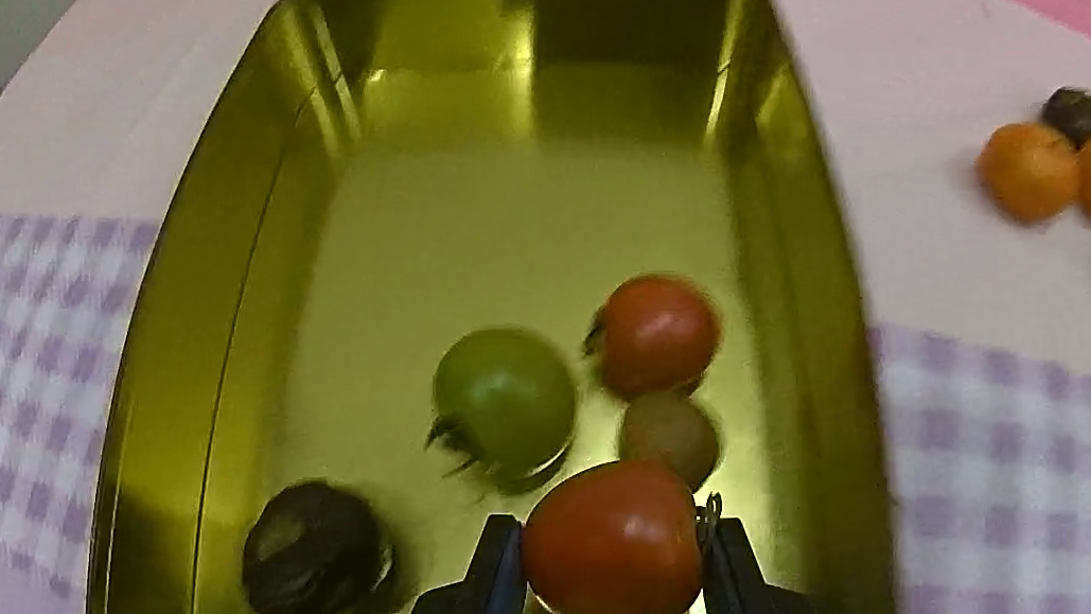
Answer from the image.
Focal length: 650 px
Is the dark fruit at [316, 553] sitting left or right of the green fruit at [504, 395] in the photo?
Answer: left
in this photo, which way does the red-orange tomato at [610, 547] have to slide to end up at the dark fruit at [316, 553]: right or left?
Answer: left
Considering only width, is the green fruit at [504, 395] too wide to pass between fingers opened to 1.5cm? Yes or no?
Answer: yes
Assuming the green fruit at [504, 395] stays put, should the red-orange tomato at [610, 547] be carried down or up in the picture to reach it?
Answer: up
To reach the dark fruit at [316, 553], which vertical direction in the picture must the green fruit at [504, 395] travel?
Answer: down
